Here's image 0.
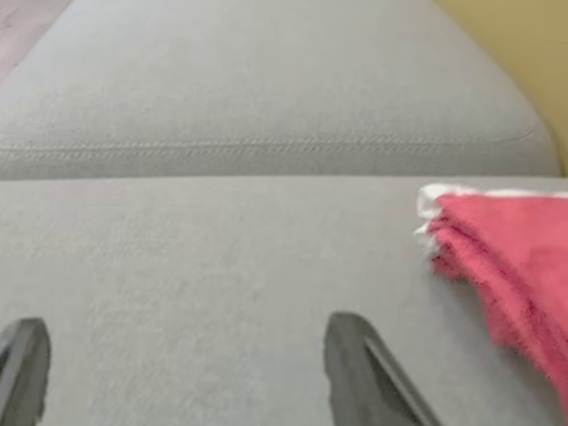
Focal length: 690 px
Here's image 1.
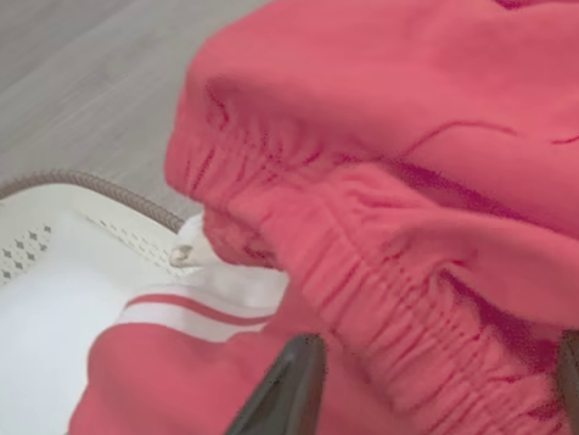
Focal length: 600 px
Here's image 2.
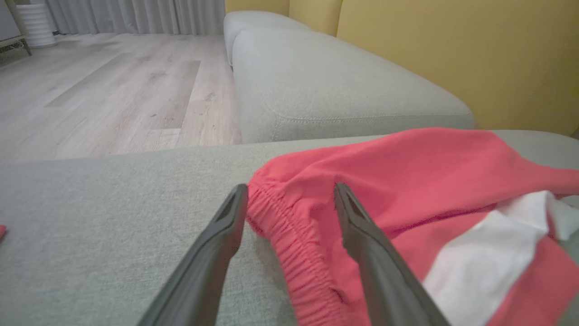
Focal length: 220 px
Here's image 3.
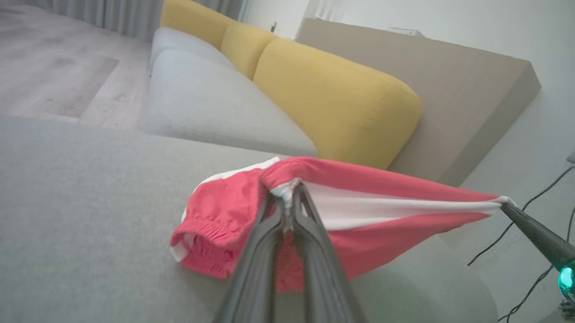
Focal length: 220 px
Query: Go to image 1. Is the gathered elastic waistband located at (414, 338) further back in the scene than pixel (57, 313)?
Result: No.
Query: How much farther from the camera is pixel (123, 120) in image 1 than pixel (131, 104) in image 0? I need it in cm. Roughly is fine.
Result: 31
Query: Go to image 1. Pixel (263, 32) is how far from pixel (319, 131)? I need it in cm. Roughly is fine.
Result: 5
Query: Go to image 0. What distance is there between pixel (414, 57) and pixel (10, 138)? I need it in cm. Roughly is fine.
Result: 41
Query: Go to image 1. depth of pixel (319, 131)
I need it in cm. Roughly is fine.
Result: 14
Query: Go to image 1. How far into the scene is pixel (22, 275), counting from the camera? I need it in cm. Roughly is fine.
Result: 64
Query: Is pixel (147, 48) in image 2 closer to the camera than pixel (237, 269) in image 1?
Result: No.
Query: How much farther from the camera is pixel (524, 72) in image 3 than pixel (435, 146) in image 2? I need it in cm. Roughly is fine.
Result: 46
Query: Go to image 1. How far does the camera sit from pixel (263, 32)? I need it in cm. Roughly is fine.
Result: 17
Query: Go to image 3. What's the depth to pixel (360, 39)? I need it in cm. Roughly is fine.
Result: 121
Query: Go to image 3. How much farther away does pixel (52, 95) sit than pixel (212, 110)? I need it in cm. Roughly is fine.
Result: 34
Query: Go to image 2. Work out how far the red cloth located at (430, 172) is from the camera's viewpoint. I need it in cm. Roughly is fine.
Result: 17
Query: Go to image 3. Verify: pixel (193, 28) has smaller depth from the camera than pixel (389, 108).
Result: No.
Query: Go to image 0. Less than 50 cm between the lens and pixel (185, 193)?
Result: Yes.
